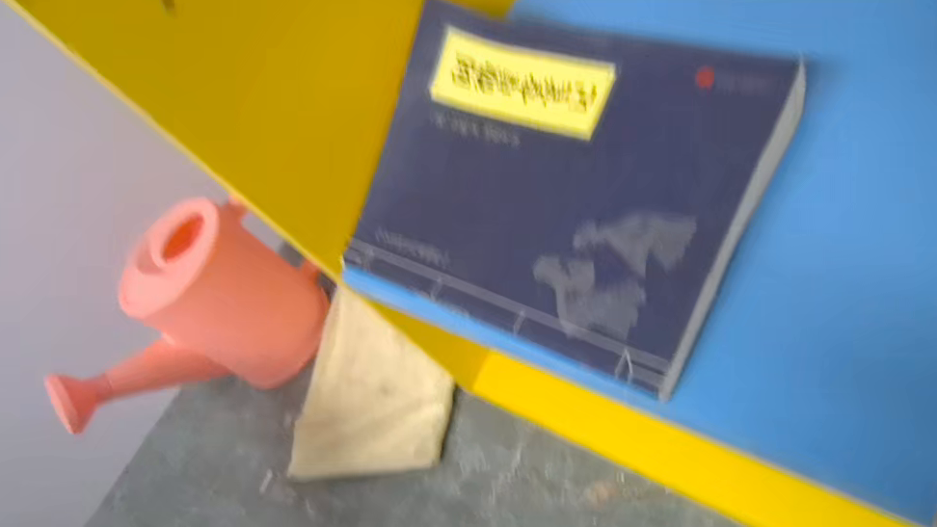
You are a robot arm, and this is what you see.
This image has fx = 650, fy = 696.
Does the width of the yellow label near (548, 91) exceed 1cm? (yes/no)
Yes
With respect to the yellow label near (548, 91), is the blue board near (837, 359) on the right or the left as seen in the photo?
Right
Relative to the photo, should the yellow label near (548, 91) be pushed down or up so it arrives at the blue board near (837, 359)?
Down
